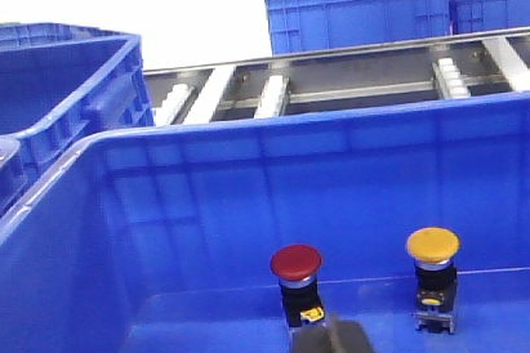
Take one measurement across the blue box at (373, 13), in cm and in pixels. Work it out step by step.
Real span ≈ 41.4 cm
Endpoints: (270, 25), (448, 5)
Span in pixels = sqrt((448 - 270)^2 + (25 - 5)^2) = 179 px
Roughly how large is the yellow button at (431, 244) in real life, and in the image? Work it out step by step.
Real span ≈ 3.8 cm
Endpoints: (406, 244), (459, 244)
Span in pixels = 459 - 406 = 53 px
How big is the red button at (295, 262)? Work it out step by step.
Real span ≈ 3.8 cm
Endpoints: (271, 262), (321, 262)
Span in pixels = 321 - 271 = 50 px
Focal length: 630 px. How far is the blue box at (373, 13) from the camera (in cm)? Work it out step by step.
Distance from the camera = focal length * real span / span in pixels = 630 * 41.4 / 179 = 145.7 cm
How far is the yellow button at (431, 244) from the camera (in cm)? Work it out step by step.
Distance from the camera = focal length * real span / span in pixels = 630 * 3.8 / 53 = 45.2 cm
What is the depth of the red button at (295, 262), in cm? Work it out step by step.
Distance from the camera = focal length * real span / span in pixels = 630 * 3.8 / 50 = 47.9 cm
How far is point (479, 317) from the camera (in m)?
0.506
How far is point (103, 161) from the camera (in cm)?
50.9
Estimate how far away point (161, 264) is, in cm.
56.0
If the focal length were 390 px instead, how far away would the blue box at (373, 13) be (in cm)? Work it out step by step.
Distance from the camera = focal length * real span / span in pixels = 390 * 41.4 / 179 = 90.2 cm
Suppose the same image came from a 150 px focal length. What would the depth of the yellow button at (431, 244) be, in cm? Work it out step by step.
Distance from the camera = focal length * real span / span in pixels = 150 * 3.8 / 53 = 10.8 cm
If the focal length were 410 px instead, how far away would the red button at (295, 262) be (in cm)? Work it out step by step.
Distance from the camera = focal length * real span / span in pixels = 410 * 3.8 / 50 = 31.2 cm
